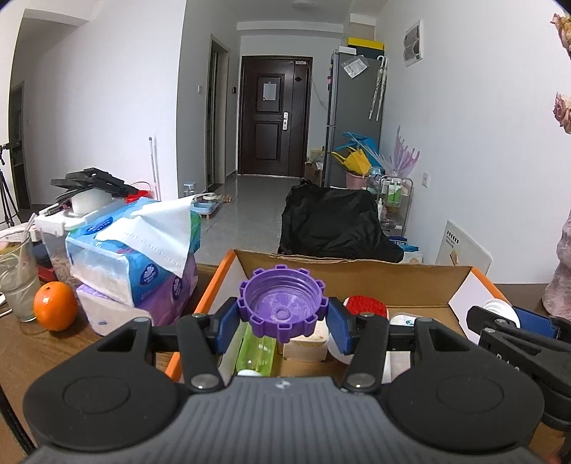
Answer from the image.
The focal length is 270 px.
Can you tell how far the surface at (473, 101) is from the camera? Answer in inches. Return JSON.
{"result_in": 36.3}
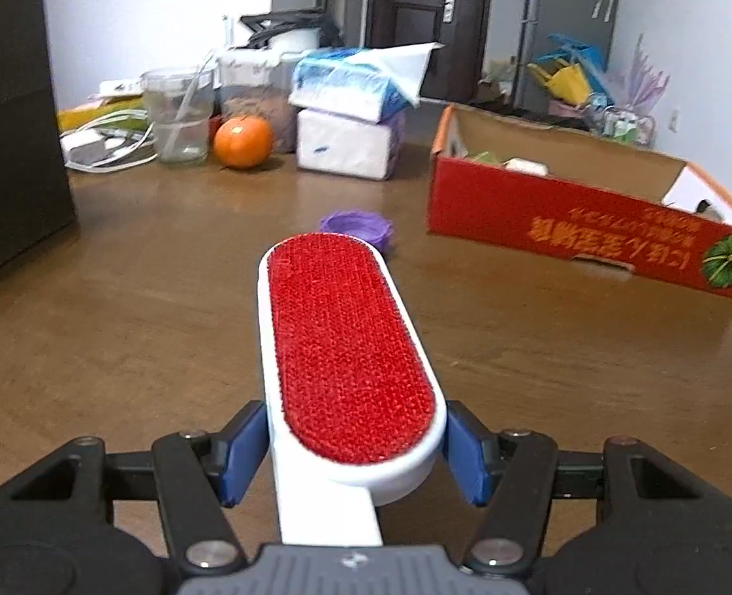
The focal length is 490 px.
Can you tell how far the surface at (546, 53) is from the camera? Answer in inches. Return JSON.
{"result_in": 99.5}
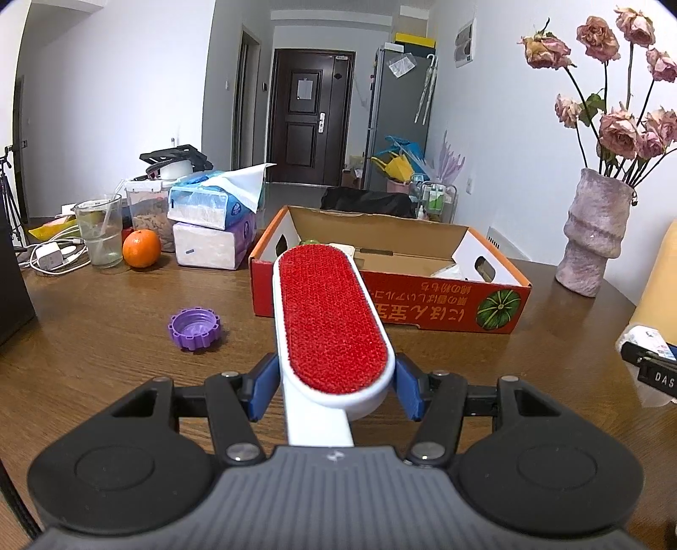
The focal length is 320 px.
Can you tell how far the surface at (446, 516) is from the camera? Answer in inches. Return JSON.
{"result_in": 1.6}
